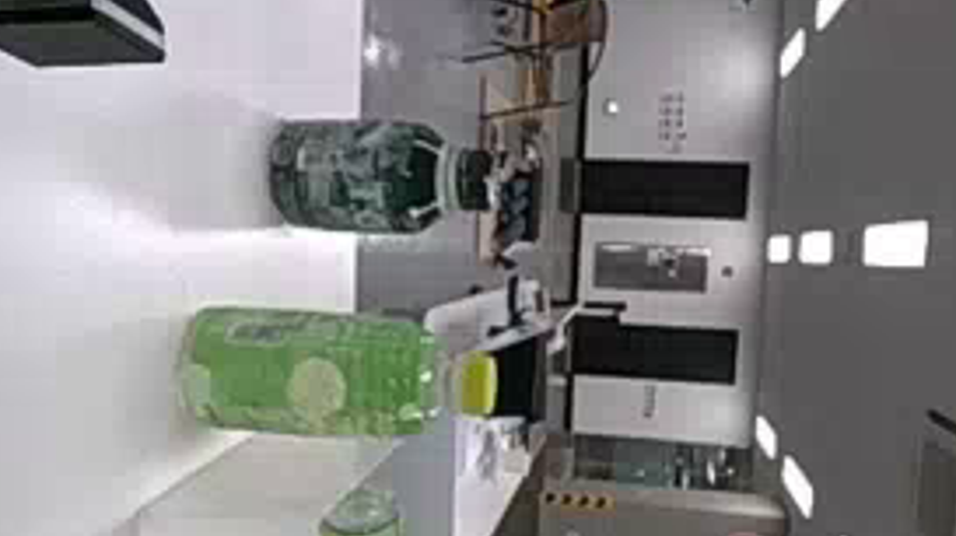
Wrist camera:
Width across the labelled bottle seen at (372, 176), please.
2.5 inches wide.
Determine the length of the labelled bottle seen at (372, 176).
I'd say 5.0 inches.
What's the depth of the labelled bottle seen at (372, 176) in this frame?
About 16.9 inches.
